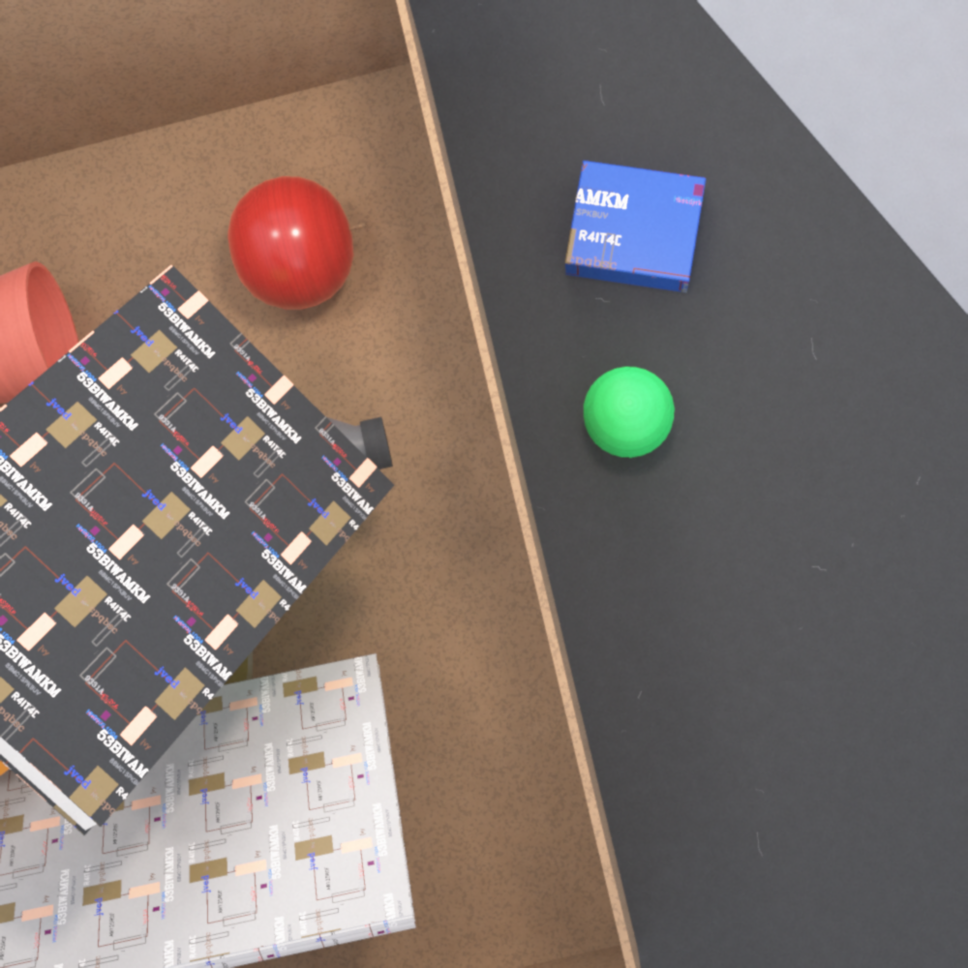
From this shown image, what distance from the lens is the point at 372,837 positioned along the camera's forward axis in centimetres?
72.0

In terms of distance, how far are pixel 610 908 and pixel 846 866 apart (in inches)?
5.77

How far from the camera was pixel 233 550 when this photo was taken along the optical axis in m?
0.731

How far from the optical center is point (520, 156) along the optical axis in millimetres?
964

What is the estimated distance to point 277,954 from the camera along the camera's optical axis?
68.8cm

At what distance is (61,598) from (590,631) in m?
0.359

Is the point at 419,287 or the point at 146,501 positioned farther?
the point at 419,287

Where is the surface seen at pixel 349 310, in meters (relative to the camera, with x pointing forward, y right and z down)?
(0.954, -0.089, -0.115)

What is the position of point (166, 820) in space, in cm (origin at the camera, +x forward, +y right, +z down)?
(74.5, -16.5, 17.4)

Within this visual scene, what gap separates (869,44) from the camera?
6.160ft

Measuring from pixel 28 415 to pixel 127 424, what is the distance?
49 millimetres

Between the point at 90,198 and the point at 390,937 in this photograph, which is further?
the point at 90,198

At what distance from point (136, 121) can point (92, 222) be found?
0.074 meters

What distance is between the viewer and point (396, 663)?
0.917 metres

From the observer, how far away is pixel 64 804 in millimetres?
660

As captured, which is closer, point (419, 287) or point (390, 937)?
point (390, 937)

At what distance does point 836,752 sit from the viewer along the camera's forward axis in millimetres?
890
